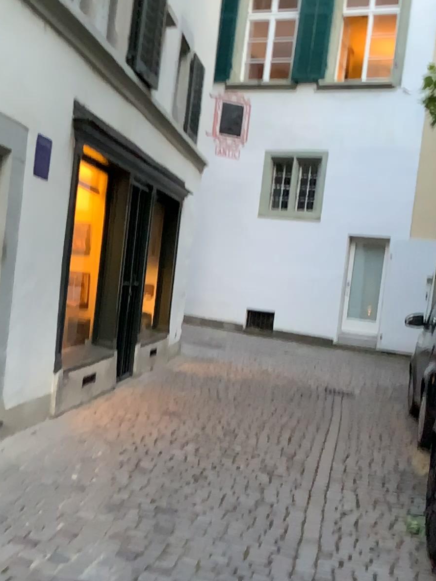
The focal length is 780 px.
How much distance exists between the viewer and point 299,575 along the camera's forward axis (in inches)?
138

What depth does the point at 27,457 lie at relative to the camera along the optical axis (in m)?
4.78

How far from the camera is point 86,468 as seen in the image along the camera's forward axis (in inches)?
186

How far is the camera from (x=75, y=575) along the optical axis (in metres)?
3.13

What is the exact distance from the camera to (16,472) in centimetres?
444

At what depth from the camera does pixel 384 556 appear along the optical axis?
3833 mm

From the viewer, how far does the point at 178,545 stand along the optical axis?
144 inches
